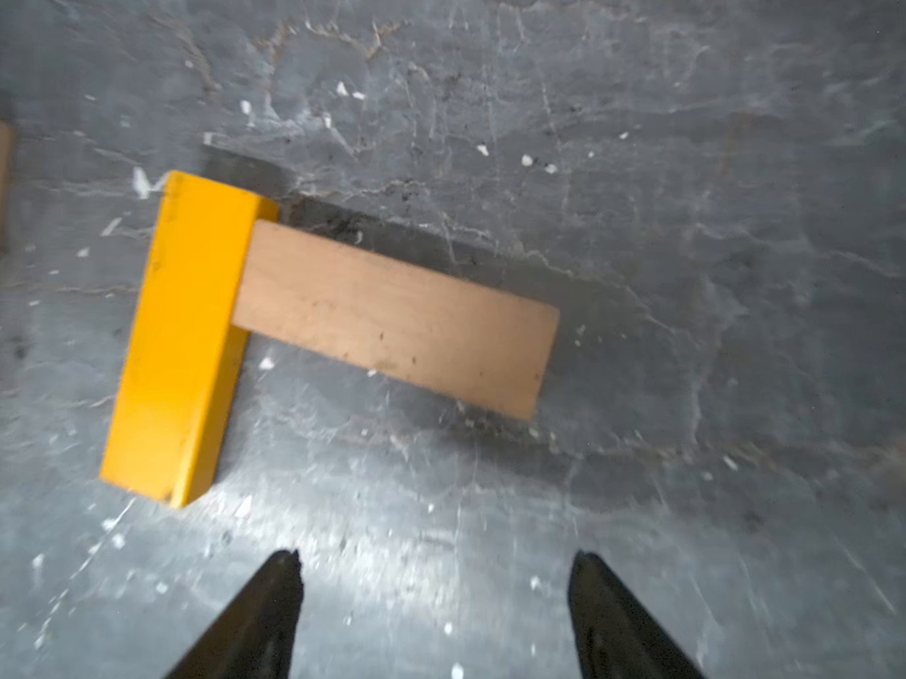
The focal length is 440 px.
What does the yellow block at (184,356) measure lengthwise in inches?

Approximately 3.5 inches.

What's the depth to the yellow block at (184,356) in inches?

Roughly 5.2 inches.

